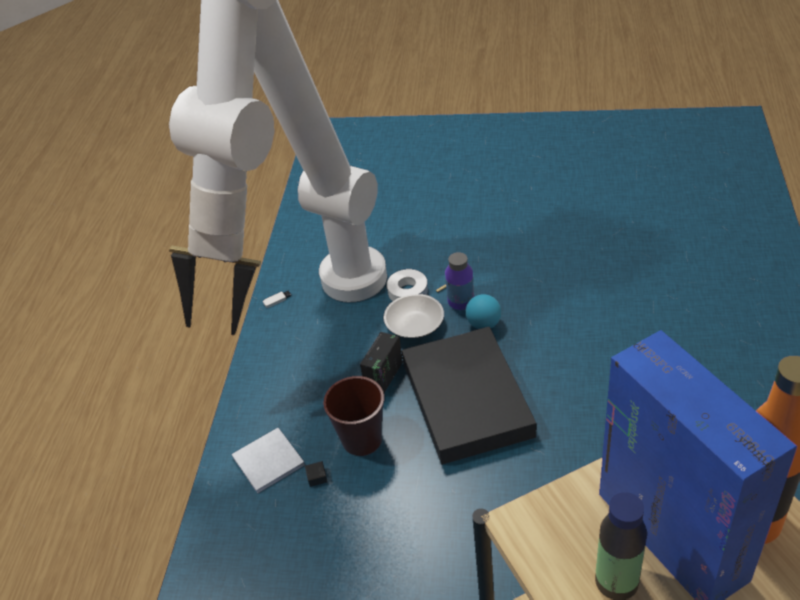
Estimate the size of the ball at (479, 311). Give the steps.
Real size ≈ 5.3 cm
Edges: (466, 311), (500, 311)
Size in pixels = 500 - 466 = 34 px
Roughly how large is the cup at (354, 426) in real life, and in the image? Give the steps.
Real size ≈ 11.0 cm
Edges: (354, 377), (354, 454)
Size in pixels = 454 - 377 = 77 px
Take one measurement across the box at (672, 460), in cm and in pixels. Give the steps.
Real size ≈ 18.0 cm
Edges: (607, 404), (765, 539)
Size in pixels = √((765 - 607)² + (539 - 404)²) = 208 px
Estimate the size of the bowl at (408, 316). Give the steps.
Real size ≈ 9.5 cm
Edges: (384, 316), (442, 316)
Size in pixels = 442 - 384 = 58 px
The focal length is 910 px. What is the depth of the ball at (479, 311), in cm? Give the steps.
Distance = focal length · real size / size in pixels = 910 · 5.3 / 34 = 141.9 cm
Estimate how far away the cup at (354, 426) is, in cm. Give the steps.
Distance = focal length · real size / size in pixels = 910 · 11.0 / 77 = 130.0 cm
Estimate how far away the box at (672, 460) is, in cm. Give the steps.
Distance = focal length · real size / size in pixels = 910 · 18.0 / 208 = 78.8 cm
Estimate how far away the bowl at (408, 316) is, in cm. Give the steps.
Distance = focal length · real size / size in pixels = 910 · 9.5 / 58 = 149.1 cm
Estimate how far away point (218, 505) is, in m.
1.28
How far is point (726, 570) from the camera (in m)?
0.82
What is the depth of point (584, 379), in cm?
137.3
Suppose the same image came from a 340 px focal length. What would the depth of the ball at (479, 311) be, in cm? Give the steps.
Distance = focal length · real size / size in pixels = 340 · 5.3 / 34 = 53.0 cm
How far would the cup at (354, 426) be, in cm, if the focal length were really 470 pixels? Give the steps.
Distance = focal length · real size / size in pixels = 470 · 11.0 / 77 = 67.1 cm
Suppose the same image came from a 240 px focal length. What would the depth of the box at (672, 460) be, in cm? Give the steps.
Distance = focal length · real size / size in pixels = 240 · 18.0 / 208 = 20.8 cm
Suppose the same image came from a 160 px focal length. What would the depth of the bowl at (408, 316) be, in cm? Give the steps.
Distance = focal length · real size / size in pixels = 160 · 9.5 / 58 = 26.2 cm
